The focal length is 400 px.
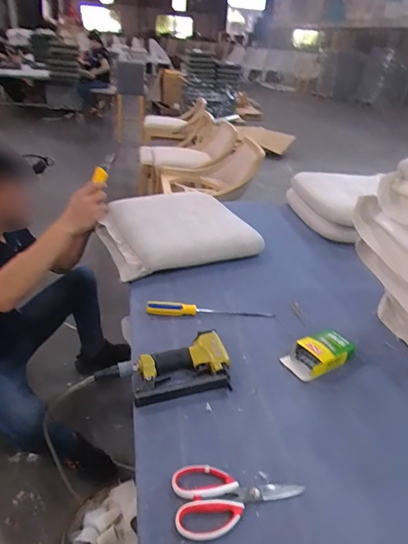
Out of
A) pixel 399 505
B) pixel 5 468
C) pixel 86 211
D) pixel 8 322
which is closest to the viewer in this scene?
pixel 399 505

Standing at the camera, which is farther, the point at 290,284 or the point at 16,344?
the point at 16,344

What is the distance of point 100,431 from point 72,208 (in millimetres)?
1070

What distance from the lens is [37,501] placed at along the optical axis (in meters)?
1.347

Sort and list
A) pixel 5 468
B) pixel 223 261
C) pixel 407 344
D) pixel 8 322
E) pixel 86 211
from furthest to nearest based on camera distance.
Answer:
pixel 8 322 → pixel 5 468 → pixel 223 261 → pixel 86 211 → pixel 407 344

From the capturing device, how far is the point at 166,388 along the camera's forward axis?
738mm

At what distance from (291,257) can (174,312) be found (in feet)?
1.665

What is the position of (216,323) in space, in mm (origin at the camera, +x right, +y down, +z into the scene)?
(28, 119, 922)

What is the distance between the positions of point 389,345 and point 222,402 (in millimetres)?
460

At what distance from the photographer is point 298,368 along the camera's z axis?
0.847m

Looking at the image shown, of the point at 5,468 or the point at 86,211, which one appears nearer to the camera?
the point at 86,211

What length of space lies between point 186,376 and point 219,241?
586 mm

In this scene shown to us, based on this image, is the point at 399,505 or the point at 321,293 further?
the point at 321,293

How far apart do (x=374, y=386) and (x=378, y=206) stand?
0.404 meters

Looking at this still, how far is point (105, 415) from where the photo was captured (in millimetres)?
1740

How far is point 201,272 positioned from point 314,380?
0.452 meters

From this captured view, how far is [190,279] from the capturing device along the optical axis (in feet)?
3.634

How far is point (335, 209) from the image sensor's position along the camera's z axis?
1.475 m

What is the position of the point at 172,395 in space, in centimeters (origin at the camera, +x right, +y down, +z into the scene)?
(-5.8, 22.9, 74.5)

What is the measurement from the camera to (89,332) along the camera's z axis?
186.7 centimetres

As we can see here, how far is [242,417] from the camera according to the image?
73.3 cm

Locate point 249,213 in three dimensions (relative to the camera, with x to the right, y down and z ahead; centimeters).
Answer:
(17.4, -22.5, 154.8)

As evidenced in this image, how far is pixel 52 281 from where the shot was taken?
5.344 feet
